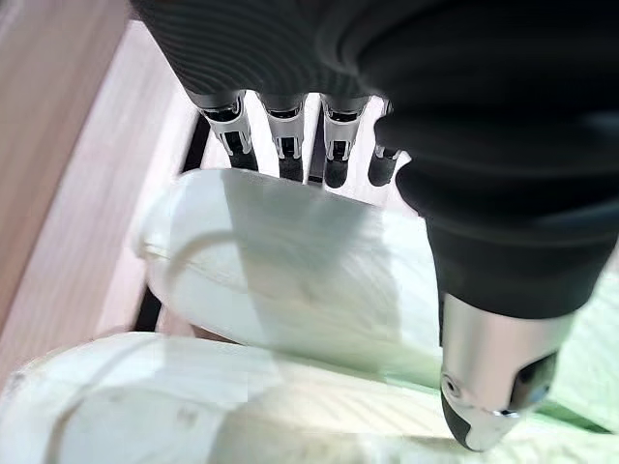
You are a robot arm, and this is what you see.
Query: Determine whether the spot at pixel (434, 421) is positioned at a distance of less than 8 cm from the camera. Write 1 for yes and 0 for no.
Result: 0
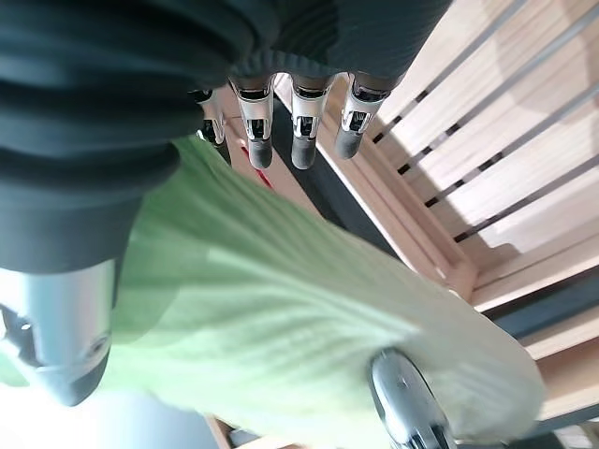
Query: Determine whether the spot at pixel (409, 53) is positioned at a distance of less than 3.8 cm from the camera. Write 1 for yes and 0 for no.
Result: 0
